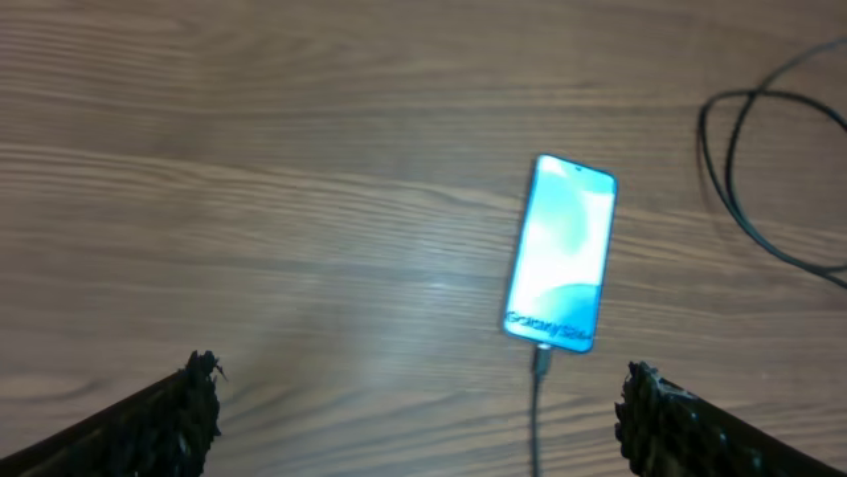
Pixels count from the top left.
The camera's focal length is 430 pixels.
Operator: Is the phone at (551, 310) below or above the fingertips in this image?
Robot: Above
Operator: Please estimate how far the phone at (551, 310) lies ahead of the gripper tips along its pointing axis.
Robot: 21.4 cm
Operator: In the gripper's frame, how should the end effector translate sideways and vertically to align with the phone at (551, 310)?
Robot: Right by 10.2 cm; down by 13.1 cm
